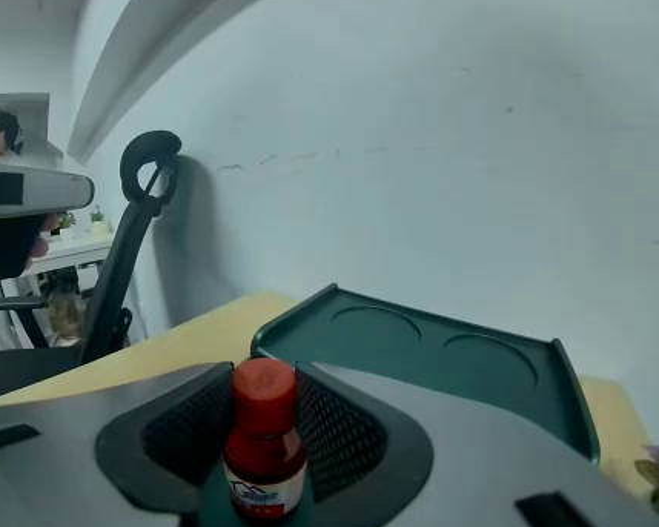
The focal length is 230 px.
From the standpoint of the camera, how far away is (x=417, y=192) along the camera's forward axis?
0.289 metres

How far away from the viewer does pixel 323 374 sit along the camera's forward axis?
98 mm

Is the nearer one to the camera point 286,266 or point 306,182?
point 306,182

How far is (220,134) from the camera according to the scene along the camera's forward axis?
16.04 inches

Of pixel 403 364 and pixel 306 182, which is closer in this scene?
pixel 403 364

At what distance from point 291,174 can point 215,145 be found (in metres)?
0.218

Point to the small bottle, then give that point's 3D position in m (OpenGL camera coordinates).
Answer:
[268, 449], at (-0.025, -0.093, -0.096)

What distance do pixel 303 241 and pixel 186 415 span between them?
1.087 ft

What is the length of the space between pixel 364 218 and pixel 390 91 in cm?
17.4

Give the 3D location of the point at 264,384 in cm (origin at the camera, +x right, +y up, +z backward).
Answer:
(-2.8, -5.8, -10.0)

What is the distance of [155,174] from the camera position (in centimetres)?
43.9

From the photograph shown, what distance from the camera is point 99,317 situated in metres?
0.258

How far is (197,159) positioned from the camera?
0.458m

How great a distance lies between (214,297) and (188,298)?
0.160m

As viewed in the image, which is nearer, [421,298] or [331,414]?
[331,414]

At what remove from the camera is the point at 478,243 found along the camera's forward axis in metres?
0.271

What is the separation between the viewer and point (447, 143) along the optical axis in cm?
25.7

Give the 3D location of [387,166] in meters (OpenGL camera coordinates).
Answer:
(0.080, 0.124, -0.296)
